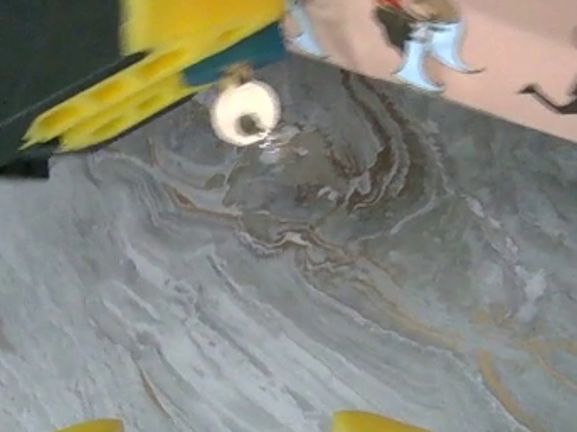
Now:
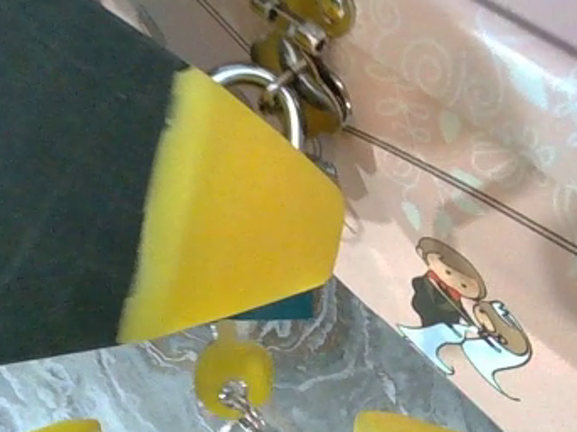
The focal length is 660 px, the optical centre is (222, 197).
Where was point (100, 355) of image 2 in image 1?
[214, 262]
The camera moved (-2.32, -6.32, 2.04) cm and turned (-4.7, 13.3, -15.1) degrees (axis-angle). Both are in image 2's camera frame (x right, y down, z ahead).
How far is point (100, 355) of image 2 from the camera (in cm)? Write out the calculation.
In image 1: (214, 262)
Lens distortion: small
Corrected for the turn = (214, 262) rotated by (4.7, -13.3, 15.1) degrees = (49, 184)
Shift in y = 184 - 355 = -171 px
Pixels from centre = 184 - 197 = -13 px
Depth = (focal length * move down - pixels from centre * move ahead) / shift = (660 * (-6.32) - (-13) * 2.04) / (-171) = (-4171.2 - (-26.52)) / (-171) = -4144.68 / (-171) = 24.2 cm
